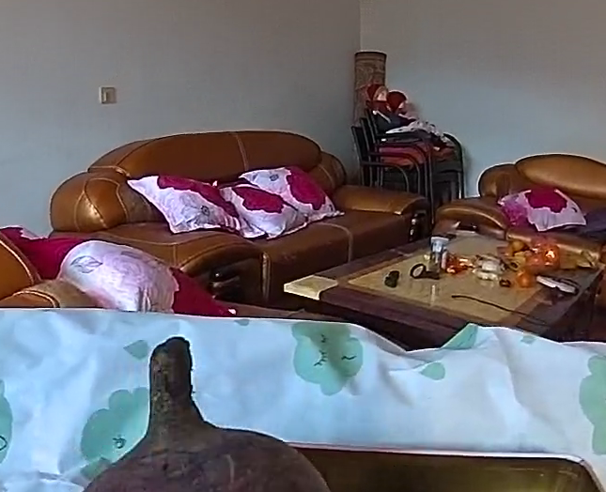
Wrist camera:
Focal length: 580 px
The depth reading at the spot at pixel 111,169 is 9 feet.
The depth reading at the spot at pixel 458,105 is 14 feet.
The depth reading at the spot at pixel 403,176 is 14 feet.
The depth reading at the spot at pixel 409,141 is 13 feet.
